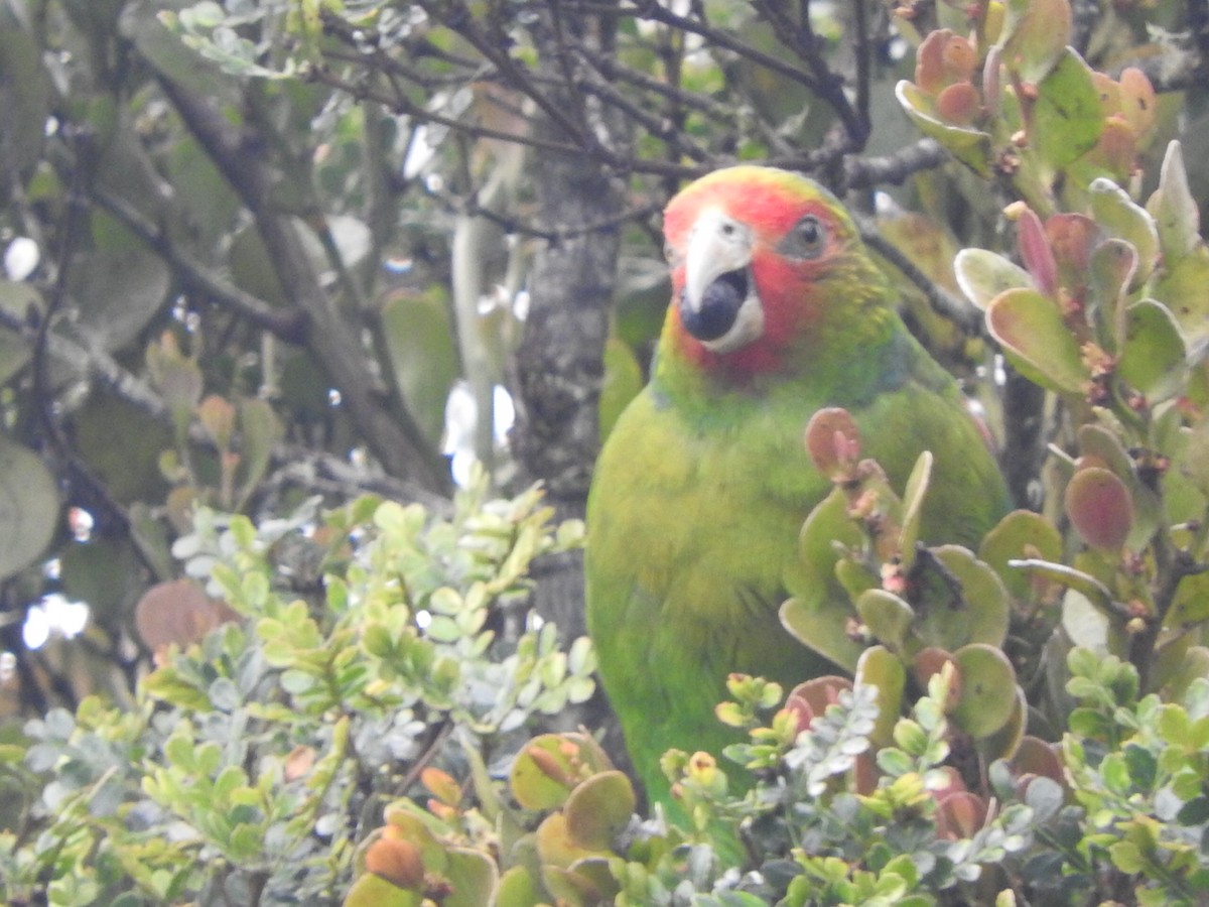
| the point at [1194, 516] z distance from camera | 38.3 centimeters |
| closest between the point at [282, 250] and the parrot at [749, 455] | the parrot at [749, 455] |
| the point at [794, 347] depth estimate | 51.2 centimeters |
